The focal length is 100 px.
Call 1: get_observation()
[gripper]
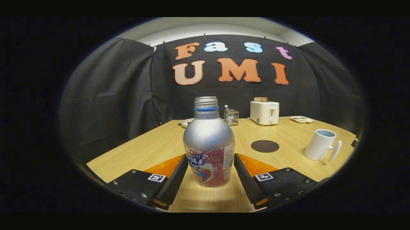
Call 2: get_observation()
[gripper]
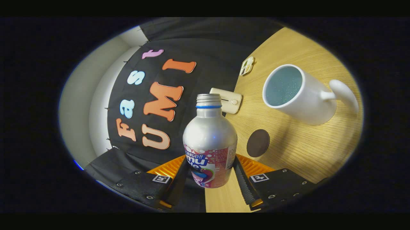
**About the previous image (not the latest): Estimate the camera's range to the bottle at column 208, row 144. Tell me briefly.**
Roughly 0.118 metres from the viewpoint.

